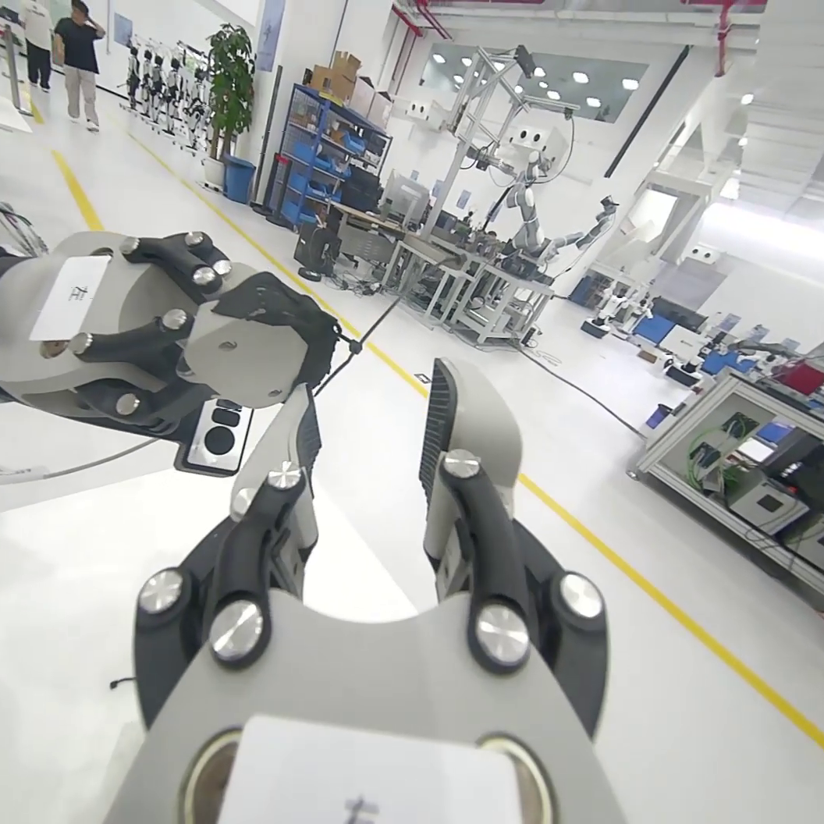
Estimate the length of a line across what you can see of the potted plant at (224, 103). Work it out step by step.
True size ≈ 52.8 cm
Edges: (210, 103), (252, 105)
Apparent size = √((252 - 210)² + (105 - 103)²) = 42 px
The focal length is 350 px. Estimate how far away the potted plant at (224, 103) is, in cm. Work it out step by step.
Depth = focal length × true size / apparent size = 350 × 52.8 / 42 = 440.0 cm
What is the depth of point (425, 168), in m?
4.92
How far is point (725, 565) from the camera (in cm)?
211.5
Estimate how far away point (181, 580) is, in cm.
6.8
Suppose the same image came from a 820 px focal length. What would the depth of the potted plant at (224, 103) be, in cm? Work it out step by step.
Depth = focal length × true size / apparent size = 820 × 52.8 / 42 = 1030.9 cm
